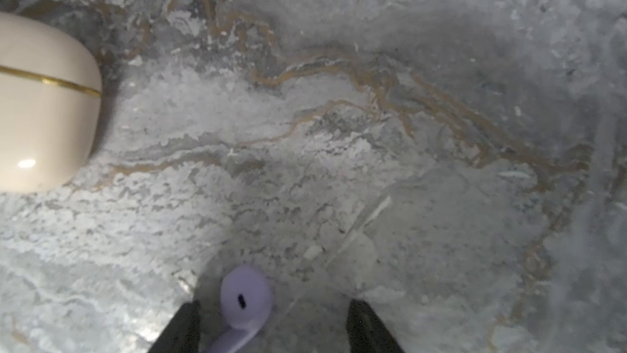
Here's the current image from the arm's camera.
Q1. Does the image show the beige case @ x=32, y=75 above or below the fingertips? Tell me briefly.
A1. The beige case @ x=32, y=75 appears above the fingertips in the image.

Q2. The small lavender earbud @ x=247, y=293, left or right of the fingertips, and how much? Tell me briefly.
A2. Best guess: 0.8 cm left.

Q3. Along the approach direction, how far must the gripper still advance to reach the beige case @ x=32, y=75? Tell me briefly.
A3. Close to 1.5 cm.

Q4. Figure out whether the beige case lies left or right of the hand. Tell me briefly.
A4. Left.

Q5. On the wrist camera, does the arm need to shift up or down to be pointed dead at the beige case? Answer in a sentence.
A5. The answer is up.

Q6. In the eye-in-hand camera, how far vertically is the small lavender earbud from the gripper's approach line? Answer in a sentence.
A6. You need 0.5 cm up.

